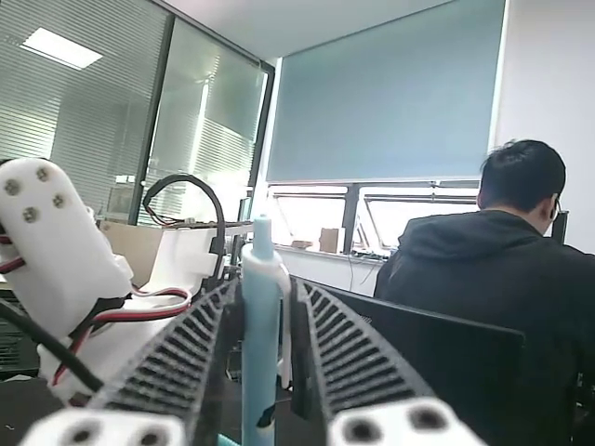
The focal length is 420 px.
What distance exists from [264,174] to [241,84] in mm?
738

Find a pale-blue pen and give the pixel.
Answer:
[260, 316]

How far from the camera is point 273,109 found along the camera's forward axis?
334.9 cm

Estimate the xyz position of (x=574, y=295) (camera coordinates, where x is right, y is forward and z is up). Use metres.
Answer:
(0.486, 0.726, -0.131)

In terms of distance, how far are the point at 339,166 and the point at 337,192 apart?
17.6 cm

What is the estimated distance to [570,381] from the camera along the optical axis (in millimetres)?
715

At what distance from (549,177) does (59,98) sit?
2.69 m

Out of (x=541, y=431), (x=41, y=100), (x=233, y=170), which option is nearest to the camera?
(x=541, y=431)

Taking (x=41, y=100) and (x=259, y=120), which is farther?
(x=259, y=120)

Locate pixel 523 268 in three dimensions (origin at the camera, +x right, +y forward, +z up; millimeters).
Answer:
(419, 763, -89)

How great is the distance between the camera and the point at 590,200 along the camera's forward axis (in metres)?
1.77

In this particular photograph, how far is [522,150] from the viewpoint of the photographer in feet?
2.99

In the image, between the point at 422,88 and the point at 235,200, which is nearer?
the point at 422,88

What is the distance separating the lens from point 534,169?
88.2cm

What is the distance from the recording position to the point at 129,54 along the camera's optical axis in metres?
2.81

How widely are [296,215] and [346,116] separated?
0.79 metres

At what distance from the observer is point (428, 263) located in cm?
87.4

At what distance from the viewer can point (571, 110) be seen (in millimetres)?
1886
